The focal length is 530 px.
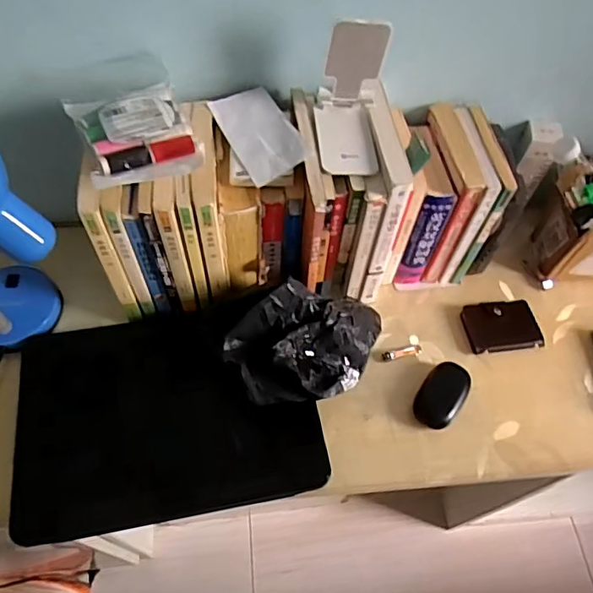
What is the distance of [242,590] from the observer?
1.173 metres

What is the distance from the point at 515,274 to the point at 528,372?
172 millimetres

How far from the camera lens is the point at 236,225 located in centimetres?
60.4

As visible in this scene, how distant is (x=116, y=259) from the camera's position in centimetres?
60.2

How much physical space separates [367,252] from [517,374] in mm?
268

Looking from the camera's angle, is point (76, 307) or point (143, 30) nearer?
point (76, 307)

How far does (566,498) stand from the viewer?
1262 mm

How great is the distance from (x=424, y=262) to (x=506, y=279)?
0.157 meters

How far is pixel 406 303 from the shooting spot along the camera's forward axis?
0.777 m

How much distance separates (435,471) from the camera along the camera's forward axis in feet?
2.111

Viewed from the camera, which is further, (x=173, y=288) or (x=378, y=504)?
(x=378, y=504)

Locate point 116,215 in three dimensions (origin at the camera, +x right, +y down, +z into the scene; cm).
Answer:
(-18.8, -8.4, 54.8)

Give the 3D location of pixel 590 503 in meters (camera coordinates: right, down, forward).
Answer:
(0.711, 0.503, 1.275)

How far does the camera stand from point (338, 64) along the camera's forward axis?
1.847ft

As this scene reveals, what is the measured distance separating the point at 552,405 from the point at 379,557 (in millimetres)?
663

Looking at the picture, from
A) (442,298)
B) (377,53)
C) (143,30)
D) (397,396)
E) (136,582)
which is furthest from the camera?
(143,30)

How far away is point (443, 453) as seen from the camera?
65.5cm

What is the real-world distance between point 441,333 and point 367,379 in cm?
13.2

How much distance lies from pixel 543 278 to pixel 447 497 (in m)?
0.696

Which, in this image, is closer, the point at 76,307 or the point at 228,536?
the point at 76,307

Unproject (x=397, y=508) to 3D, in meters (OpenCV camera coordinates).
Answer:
(0.249, 0.524, 1.296)

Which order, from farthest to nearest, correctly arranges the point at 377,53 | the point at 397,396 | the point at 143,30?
the point at 143,30
the point at 397,396
the point at 377,53

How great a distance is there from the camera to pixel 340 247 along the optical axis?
68.2cm
